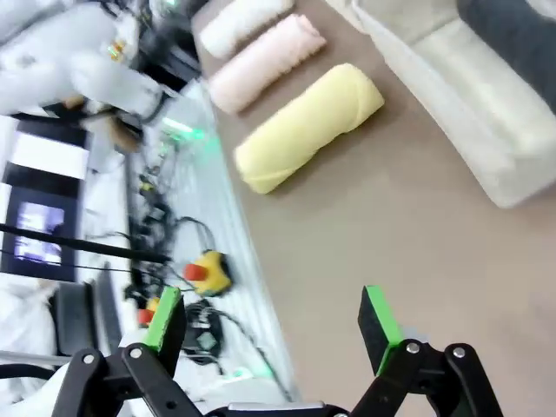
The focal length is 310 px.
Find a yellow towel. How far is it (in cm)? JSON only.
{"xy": [308, 126], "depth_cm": 37.9}
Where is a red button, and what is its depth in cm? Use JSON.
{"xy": [204, 271], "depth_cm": 65.0}
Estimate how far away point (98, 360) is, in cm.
8.3
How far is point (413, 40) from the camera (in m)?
0.362
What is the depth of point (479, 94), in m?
0.307
